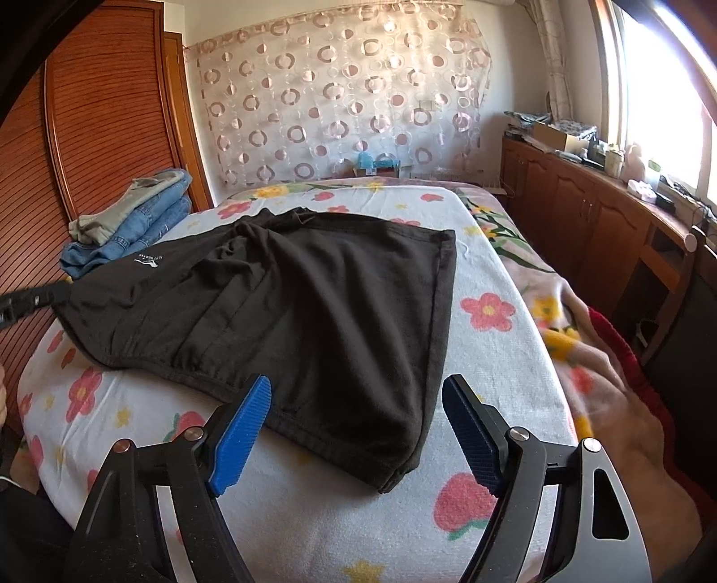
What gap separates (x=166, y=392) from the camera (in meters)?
0.178

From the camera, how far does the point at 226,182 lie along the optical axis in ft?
6.641

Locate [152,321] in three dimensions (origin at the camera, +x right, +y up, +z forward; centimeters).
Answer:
(-21.0, -1.2, 23.7)

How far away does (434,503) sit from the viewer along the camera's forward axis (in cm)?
11.4

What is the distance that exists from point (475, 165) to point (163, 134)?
196.5 centimetres

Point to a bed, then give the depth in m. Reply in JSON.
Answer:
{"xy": [313, 515], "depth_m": 0.113}

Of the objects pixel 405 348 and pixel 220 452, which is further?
pixel 405 348

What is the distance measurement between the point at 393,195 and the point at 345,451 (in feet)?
1.239

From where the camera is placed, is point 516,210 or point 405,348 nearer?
point 405,348

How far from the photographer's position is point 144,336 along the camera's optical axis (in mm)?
221

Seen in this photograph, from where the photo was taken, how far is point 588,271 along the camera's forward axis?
92.3cm

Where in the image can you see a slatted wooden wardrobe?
(103,112)

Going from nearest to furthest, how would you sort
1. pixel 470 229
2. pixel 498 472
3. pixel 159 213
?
pixel 498 472
pixel 470 229
pixel 159 213

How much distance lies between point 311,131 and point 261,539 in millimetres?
2171

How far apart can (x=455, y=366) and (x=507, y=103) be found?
2145mm

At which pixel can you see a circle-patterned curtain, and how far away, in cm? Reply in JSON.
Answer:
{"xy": [340, 99], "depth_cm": 156.6}

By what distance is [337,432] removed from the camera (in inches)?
5.96

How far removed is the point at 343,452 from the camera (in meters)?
0.140

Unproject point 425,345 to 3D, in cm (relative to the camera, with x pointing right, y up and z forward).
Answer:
(5.0, -2.5, 19.6)

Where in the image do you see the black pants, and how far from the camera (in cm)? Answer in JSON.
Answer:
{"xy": [291, 304], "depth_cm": 24.1}

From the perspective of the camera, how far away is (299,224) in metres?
0.357
